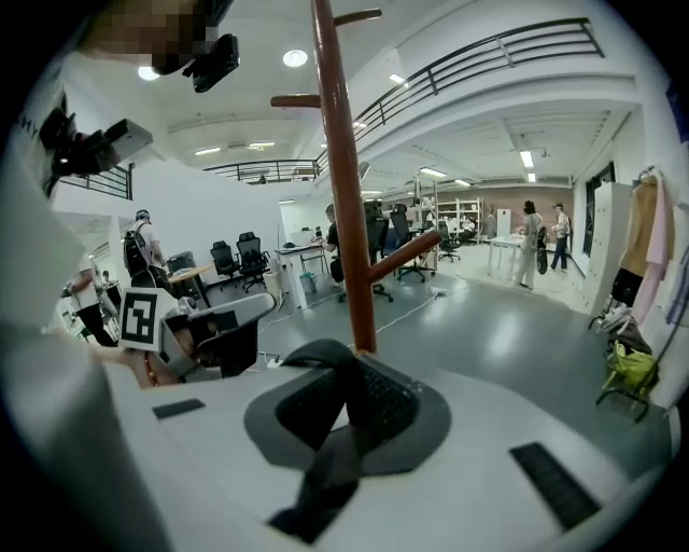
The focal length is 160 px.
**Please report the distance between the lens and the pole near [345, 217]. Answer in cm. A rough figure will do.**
16 centimetres from the camera.

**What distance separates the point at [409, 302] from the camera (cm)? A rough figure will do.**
Roughly 194 centimetres from the viewpoint.

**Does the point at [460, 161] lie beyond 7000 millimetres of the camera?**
Nope

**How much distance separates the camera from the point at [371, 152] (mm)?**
Maybe 3081 millimetres.

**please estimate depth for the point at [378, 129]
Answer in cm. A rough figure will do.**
260 centimetres or so.

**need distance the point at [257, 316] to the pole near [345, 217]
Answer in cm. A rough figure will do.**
About 15 centimetres.

